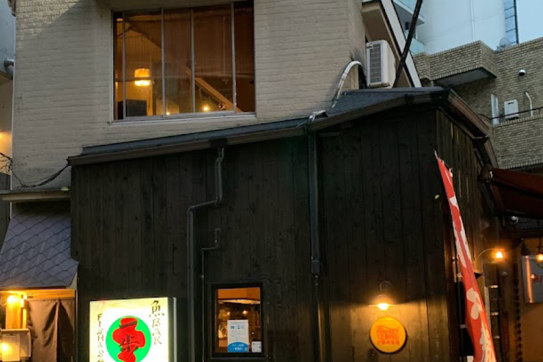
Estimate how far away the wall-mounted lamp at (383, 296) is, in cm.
791.0
